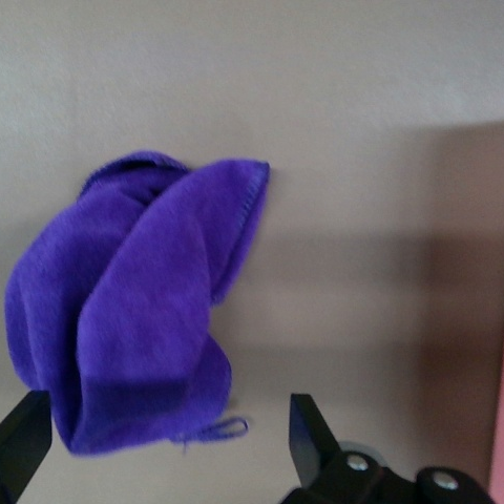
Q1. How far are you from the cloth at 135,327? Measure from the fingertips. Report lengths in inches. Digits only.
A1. 1.3

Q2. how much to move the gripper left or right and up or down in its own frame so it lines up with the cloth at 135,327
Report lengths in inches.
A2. left: 0.6 and up: 1.1

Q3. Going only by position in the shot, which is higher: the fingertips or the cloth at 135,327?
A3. the cloth at 135,327

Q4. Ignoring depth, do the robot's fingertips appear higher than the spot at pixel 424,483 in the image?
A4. yes

